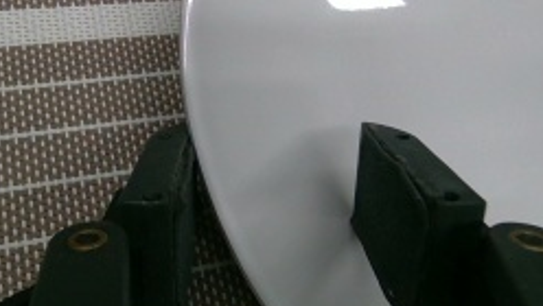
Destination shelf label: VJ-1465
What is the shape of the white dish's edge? Smoothly curved
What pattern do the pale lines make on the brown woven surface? Stripes
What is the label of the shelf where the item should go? VJ-1465
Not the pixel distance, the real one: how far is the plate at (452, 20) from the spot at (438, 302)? 96 mm
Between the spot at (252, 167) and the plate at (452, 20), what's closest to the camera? the spot at (252, 167)
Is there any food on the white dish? No, the part of the dish in view is empty.
